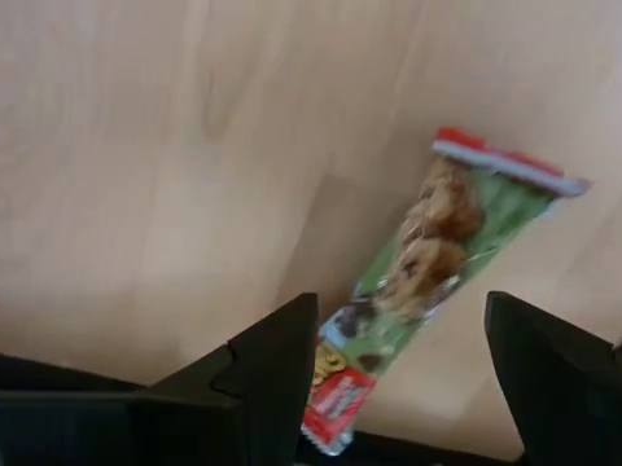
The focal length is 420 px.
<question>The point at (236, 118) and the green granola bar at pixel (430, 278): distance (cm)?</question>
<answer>7.4 cm</answer>
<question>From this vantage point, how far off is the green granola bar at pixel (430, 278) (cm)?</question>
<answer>12.5 cm</answer>
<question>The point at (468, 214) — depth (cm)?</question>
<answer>11.6 cm</answer>
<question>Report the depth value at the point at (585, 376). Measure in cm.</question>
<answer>5.9 cm</answer>
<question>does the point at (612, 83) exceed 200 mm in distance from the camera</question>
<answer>no</answer>
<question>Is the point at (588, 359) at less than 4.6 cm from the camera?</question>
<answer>no</answer>
